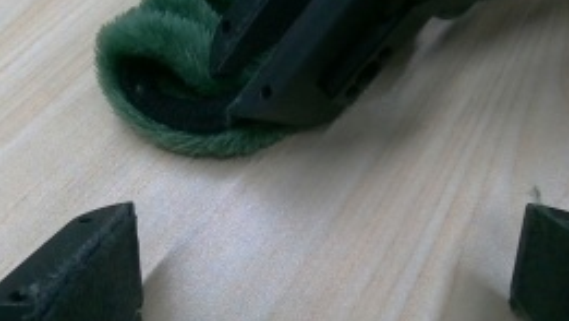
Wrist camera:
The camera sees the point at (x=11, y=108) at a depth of 13.0 cm.
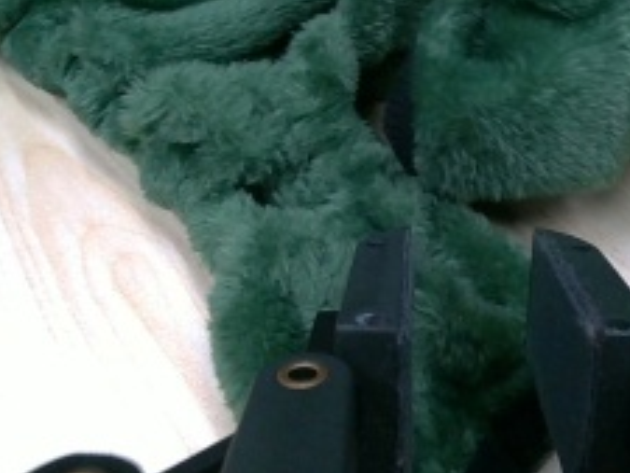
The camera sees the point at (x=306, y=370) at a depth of 7.1 cm.
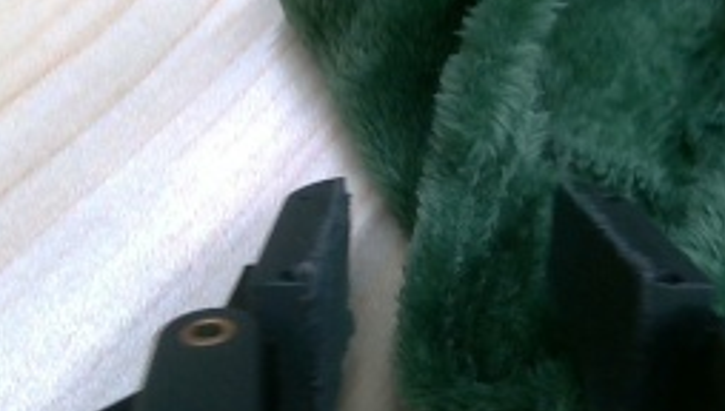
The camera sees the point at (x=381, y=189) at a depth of 11.7 cm.
